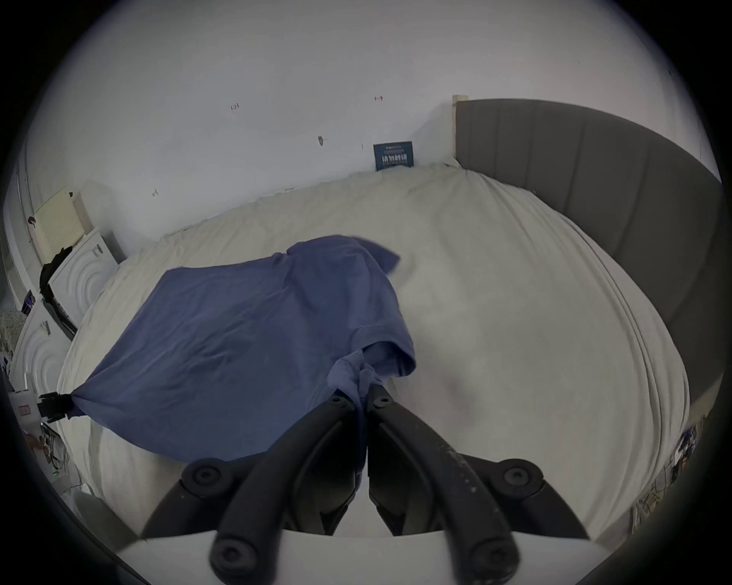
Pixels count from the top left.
What distance separates the point at (306, 160) from the camera? Answer in metres.
about 0.819 m
What distance separates the point at (277, 213) from the camera? Answer in metres.
about 0.591 m
What distance separates the point at (443, 210) from the camera? Answer in metres.
about 0.429 m
What distance separates the point at (360, 167) from the camera? Answer in metres.
about 0.871 m
What distance separates the point at (530, 348) from the camera? Answer in metres.
about 0.193 m
What distance separates the point at (363, 102) from the camera? Answer in metres.
about 0.670 m
